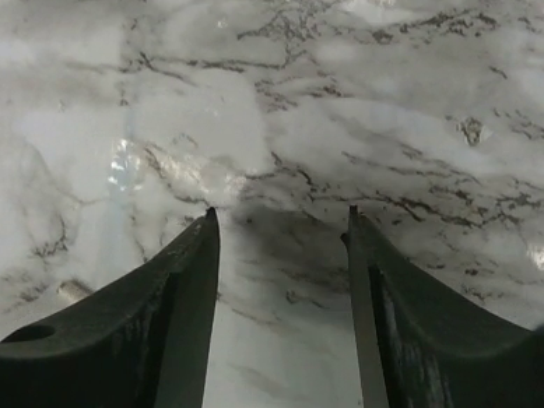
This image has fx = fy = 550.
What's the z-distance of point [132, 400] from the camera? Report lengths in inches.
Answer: 3.2
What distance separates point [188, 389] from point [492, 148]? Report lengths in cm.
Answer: 9.1
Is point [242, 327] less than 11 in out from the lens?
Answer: yes
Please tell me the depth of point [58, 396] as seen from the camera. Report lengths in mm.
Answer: 58
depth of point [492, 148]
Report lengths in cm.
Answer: 13.5
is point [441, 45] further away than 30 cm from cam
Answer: no
